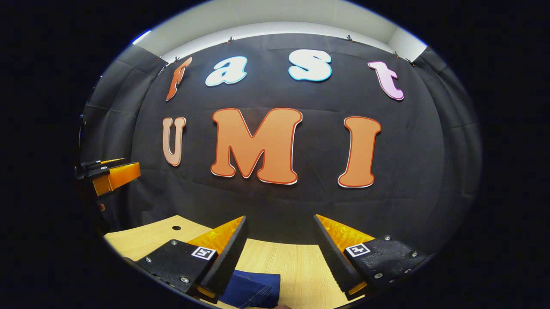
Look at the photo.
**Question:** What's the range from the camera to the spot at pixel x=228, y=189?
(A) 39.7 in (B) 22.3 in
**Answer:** B

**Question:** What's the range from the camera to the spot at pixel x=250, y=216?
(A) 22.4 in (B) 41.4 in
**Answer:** A

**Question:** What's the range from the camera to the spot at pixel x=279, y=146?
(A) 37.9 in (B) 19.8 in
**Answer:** B

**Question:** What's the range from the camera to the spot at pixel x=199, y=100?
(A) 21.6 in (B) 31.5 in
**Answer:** A

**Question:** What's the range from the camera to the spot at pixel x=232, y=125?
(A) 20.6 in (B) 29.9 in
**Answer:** A

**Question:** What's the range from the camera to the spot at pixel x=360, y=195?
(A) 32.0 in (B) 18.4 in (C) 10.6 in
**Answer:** B

